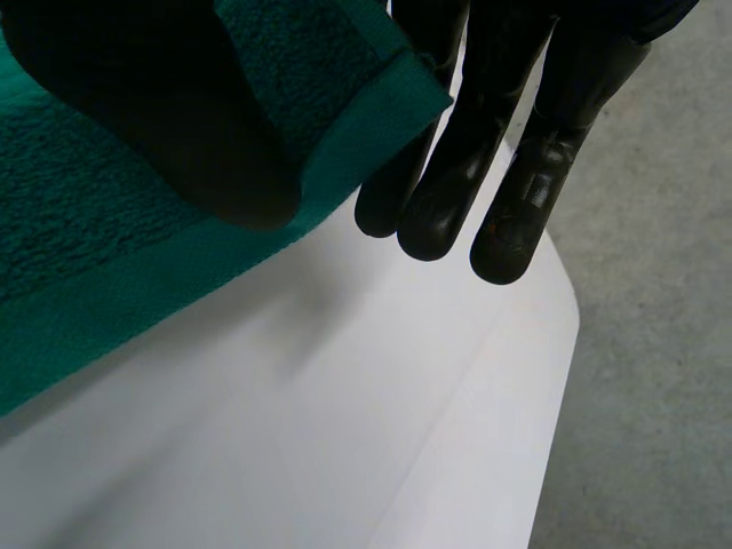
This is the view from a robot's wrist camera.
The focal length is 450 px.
**What depth would a depth sensor at the camera report for the spot at column 690, row 257?
(A) 51.4 cm
(B) 74.2 cm
(C) 107.2 cm
(D) 35.5 cm**
A

**The spot at column 718, row 323 is how far from the spot at column 699, row 295?
(A) 8.8 cm
(B) 4.0 cm
(C) 1.9 cm**
B

**Which is the more faraway one, the spot at column 591, row 378 or the spot at column 692, row 68?
(A) the spot at column 692, row 68
(B) the spot at column 591, row 378**
B

**If you stretched a string from the spot at column 681, row 135 straight to the spot at column 591, row 378, how long would it be?
(A) 33.5 cm
(B) 22.1 cm
(C) 14.6 cm
(D) 50.8 cm**
A

**Estimate depth: the spot at column 607, row 214.
(A) 8.2 cm
(B) 15.4 cm
(C) 53.8 cm
(D) 28.8 cm**
C

**Please tell me the depth of the spot at column 681, row 135 as seen from the camera.
(A) 19.8 cm
(B) 12.8 cm
(C) 47.3 cm
(D) 30.6 cm**
C

**Please determine how far apart the spot at column 690, row 257 and the spot at column 692, row 68 are.
(A) 20.5 cm
(B) 12.6 cm**
A

**Need depth of the spot at column 699, row 295 from the camera.
(A) 52.4 cm
(B) 36.5 cm**
A

